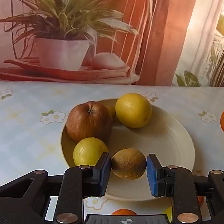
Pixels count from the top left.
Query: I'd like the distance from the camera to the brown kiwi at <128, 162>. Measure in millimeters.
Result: Close to 144 mm.
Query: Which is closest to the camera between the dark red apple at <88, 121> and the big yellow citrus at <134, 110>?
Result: The dark red apple, by the look of it.
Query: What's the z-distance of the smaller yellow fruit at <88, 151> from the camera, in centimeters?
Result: Close to 24 cm.
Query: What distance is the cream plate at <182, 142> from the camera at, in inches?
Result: Depth: 12 in.
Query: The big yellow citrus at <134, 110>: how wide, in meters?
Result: Best guess: 0.06 m.
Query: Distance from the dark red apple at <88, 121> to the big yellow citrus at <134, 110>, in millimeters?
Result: Looks like 77 mm.
